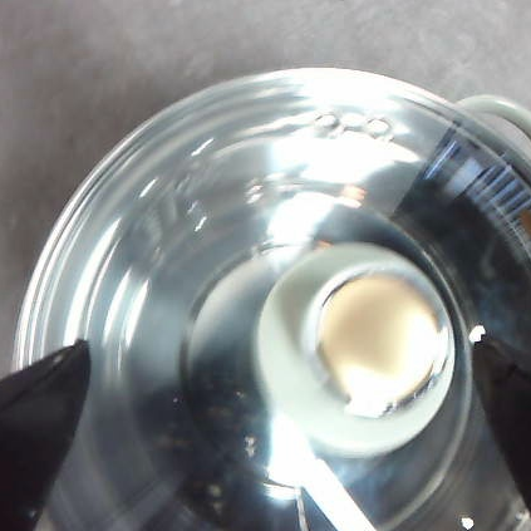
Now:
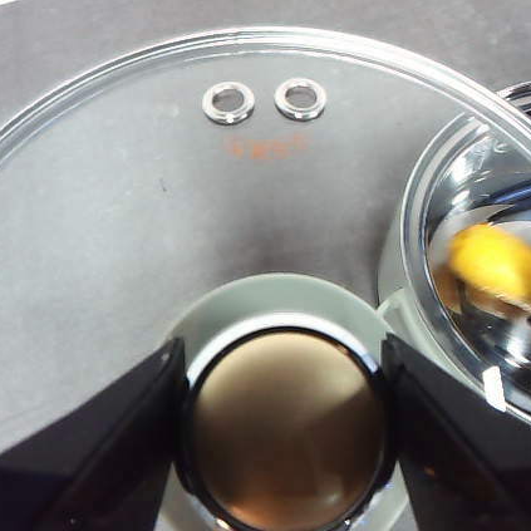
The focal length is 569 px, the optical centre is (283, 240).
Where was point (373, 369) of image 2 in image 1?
moved
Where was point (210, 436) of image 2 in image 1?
moved
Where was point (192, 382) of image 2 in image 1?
moved
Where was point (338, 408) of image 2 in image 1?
moved
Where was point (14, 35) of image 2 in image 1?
out of view
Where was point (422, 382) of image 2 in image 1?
on the gripper
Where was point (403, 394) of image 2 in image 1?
on the gripper
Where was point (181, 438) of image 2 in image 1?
on the gripper
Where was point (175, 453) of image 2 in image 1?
on the gripper
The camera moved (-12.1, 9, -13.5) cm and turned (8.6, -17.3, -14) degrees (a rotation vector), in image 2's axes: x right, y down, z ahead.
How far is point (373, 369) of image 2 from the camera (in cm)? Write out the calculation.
Match in image 1: it moved, so can't triangulate
Depth ≈ 10.9 cm
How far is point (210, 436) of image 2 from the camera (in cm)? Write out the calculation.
Match in image 1: it moved, so can't triangulate
Depth ≈ 10.5 cm
